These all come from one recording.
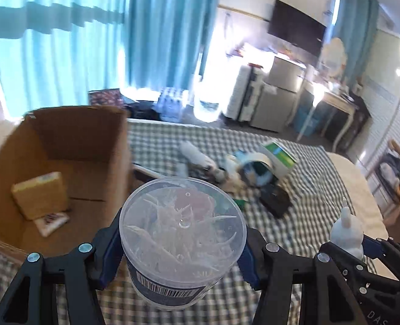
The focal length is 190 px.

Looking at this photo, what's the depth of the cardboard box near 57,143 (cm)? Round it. The depth is 32 cm.
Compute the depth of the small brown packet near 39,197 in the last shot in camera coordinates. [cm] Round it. I'd estimate 24 cm.
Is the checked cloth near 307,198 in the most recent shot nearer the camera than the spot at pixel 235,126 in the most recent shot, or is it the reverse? The checked cloth near 307,198 in the most recent shot is in front.
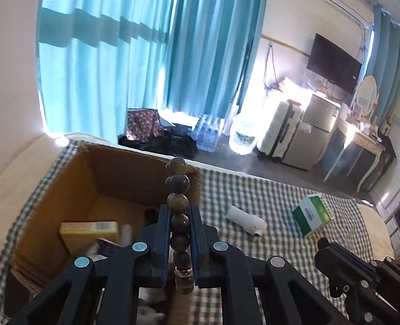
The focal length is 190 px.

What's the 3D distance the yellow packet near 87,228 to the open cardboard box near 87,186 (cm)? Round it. Straight line: 10 cm.
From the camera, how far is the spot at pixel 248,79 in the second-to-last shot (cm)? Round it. Estimated at 151 cm.
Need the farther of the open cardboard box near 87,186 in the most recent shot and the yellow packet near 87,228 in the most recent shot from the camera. The open cardboard box is further.
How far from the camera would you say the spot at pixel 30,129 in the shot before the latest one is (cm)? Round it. Estimated at 25 cm.
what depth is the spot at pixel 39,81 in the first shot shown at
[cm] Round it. Maybe 61 cm.
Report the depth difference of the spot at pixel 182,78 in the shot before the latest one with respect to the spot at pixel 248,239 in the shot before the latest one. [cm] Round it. 181 cm behind.
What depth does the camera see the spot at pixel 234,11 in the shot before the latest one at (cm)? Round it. It's 139 cm away.
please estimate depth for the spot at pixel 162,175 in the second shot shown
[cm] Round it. Close to 32 cm.
